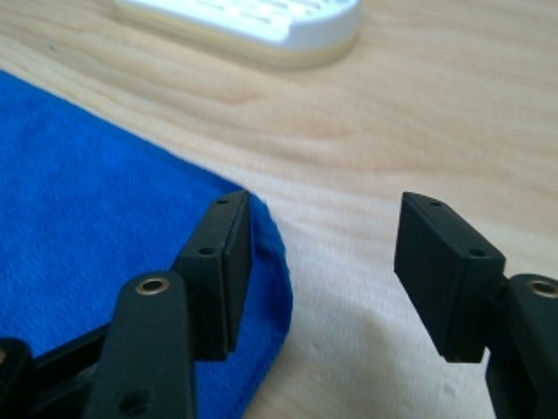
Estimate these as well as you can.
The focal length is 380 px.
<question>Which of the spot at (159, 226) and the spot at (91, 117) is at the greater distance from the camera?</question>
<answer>It's the spot at (91, 117).</answer>
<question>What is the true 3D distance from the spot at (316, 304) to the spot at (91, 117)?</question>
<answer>~0.141 m</answer>
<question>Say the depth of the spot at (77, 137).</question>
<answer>Its depth is about 0.179 m.</answer>
